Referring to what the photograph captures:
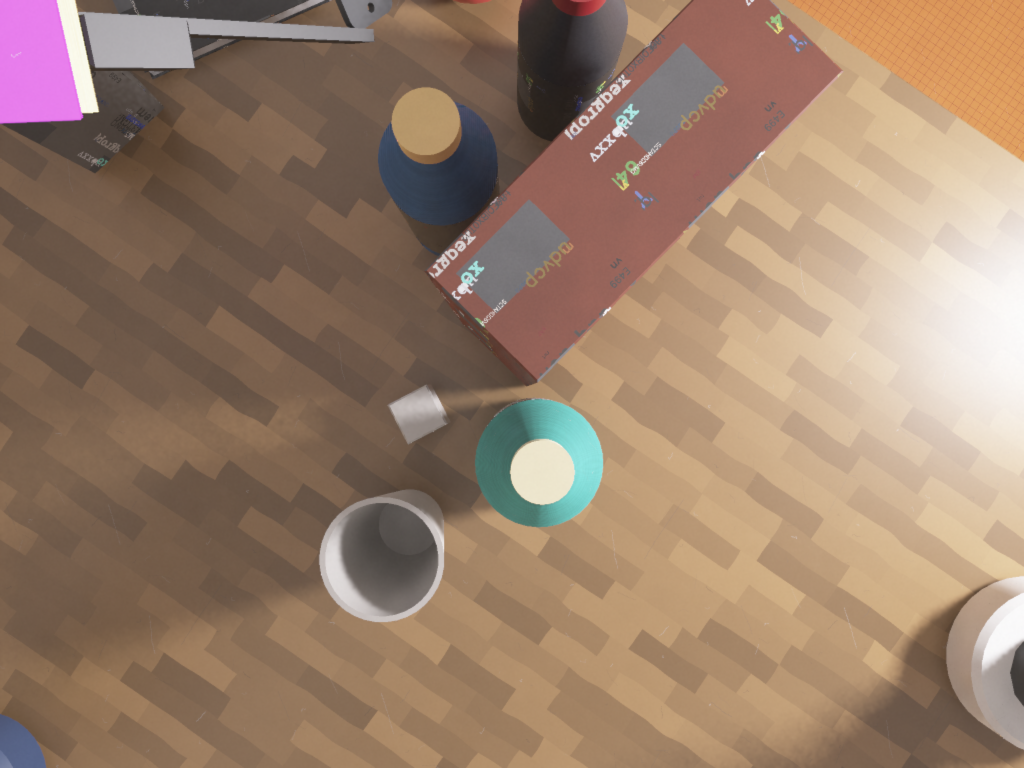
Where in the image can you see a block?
(419,413)

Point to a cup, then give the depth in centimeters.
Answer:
[384, 555], 48.4 centimeters

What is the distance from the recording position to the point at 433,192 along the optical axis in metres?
0.37

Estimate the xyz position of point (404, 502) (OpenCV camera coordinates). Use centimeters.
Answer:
(-5.6, 6.2, 39.7)

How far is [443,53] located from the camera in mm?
508

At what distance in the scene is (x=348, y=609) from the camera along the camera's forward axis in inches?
15.61

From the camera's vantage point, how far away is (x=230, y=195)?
0.51 meters

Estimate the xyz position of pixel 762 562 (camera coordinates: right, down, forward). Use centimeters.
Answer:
(16.7, 11.9, 50.4)

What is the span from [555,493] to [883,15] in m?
1.11

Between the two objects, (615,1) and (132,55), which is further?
(615,1)

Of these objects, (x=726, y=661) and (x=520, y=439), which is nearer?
(x=520, y=439)

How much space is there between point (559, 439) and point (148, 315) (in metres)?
0.31

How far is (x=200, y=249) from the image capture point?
1.661 feet

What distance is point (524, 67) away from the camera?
16.69 inches

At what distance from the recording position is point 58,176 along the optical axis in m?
0.51

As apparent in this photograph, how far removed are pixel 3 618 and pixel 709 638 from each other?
471 millimetres

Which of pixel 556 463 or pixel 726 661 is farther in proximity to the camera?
pixel 726 661

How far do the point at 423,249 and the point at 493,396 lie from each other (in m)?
0.11

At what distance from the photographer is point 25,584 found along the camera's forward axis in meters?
0.50
